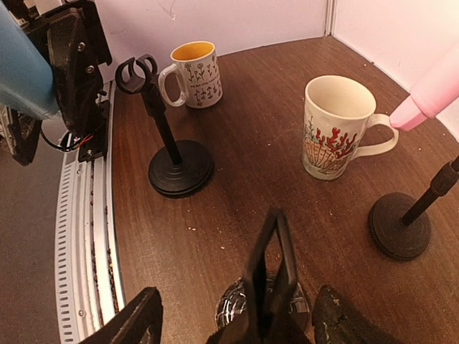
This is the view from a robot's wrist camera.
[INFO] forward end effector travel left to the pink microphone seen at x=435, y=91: 84 millimeters
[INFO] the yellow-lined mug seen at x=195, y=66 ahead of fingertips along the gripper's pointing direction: 389 millimeters
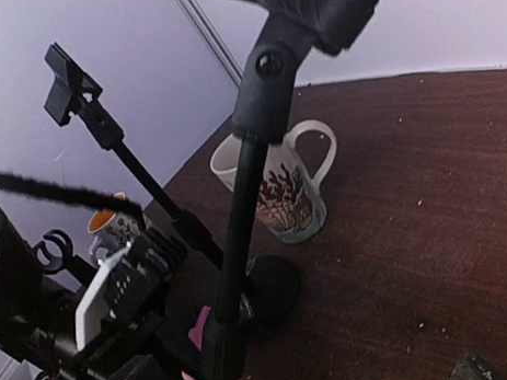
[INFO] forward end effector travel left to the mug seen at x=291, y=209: 311 millimeters
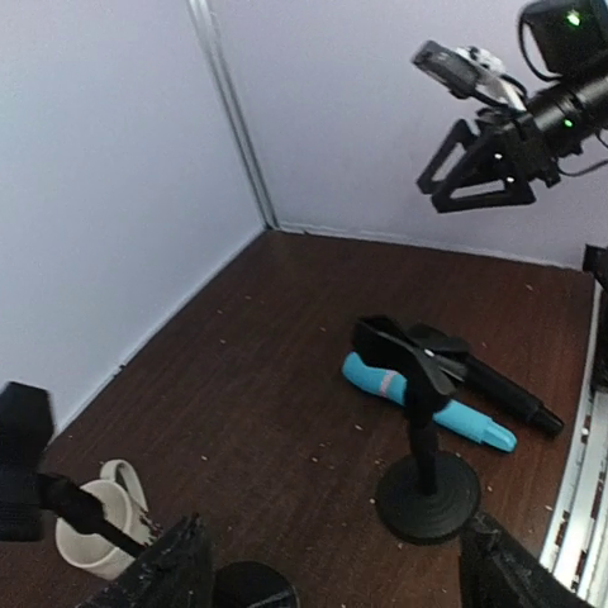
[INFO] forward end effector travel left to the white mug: 183 millimeters
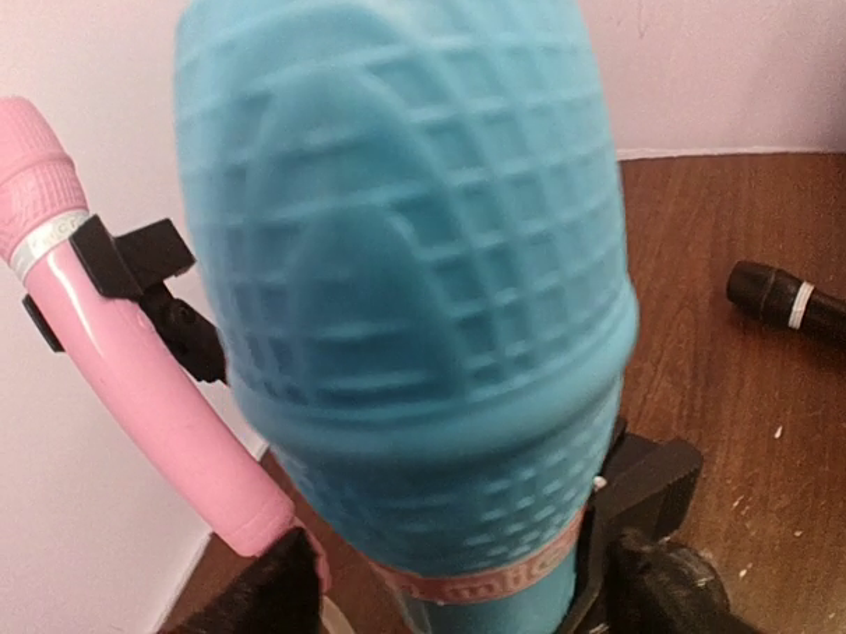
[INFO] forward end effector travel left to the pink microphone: 49 millimeters
